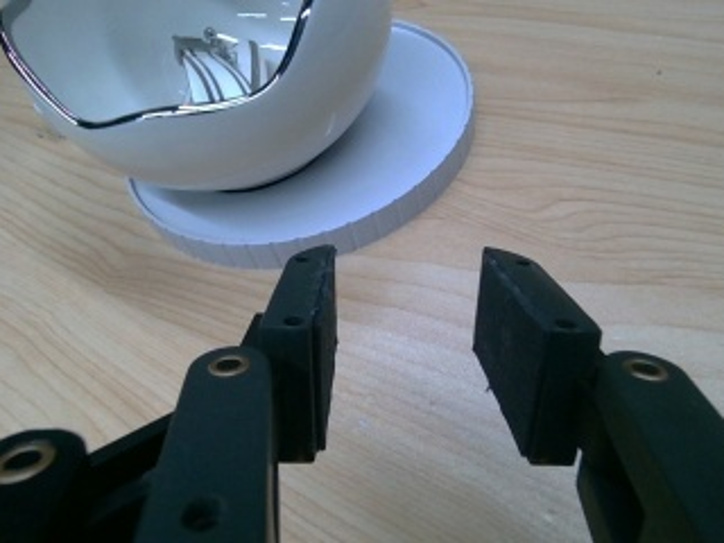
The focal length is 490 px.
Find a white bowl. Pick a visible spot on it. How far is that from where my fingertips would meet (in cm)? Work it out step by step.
Where the fingertips would meet: at (406, 299), depth ≈ 11.2 cm
White bowl: at (154, 84), depth ≈ 22.3 cm
Forward = object depth − fingertip depth = 22.3 − 11.2 = 11.1 cm
Right of the fingertips ≈ -10.6 cm
Down from the fingertips ≈ -9.1 cm
Distance = √(forward² + right² + down²) = √(11.1² + (-10.6)² + (-9.1)²) = 17.8 cm
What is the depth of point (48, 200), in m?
0.25
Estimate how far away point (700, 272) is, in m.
0.16
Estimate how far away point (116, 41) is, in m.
0.21
